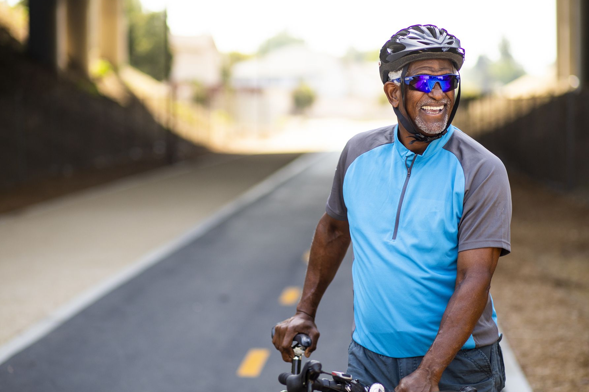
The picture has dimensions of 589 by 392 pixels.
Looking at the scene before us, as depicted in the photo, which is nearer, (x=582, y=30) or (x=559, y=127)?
(x=559, y=127)

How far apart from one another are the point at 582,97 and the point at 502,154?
20.3 ft

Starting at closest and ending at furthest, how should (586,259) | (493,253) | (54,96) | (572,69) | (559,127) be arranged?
1. (493,253)
2. (586,259)
3. (559,127)
4. (54,96)
5. (572,69)

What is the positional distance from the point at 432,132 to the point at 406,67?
0.79 ft

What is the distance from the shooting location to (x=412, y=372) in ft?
8.62

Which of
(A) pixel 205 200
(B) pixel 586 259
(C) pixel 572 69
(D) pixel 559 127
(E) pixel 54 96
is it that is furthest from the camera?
(C) pixel 572 69

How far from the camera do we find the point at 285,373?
252 centimetres

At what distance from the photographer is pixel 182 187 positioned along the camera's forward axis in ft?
67.9

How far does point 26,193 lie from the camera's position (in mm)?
18865

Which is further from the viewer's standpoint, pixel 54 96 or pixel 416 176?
pixel 54 96

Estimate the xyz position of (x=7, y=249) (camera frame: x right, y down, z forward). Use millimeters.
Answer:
(-4237, 794, 11704)

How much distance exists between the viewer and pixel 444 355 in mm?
2508

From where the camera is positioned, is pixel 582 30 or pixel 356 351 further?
pixel 582 30

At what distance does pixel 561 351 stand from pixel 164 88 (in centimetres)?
4326

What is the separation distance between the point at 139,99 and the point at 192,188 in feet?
62.1

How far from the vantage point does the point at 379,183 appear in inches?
109

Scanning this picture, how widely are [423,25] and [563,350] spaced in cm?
491

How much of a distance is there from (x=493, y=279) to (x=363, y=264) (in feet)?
24.2

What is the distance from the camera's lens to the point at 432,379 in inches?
97.5

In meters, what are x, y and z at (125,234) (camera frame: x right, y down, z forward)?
(-2.80, 0.65, 13.16)

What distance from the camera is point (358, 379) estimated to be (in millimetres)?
2613

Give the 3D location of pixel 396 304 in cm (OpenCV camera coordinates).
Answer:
(34, 36, 269)

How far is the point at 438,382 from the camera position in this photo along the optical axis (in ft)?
8.74
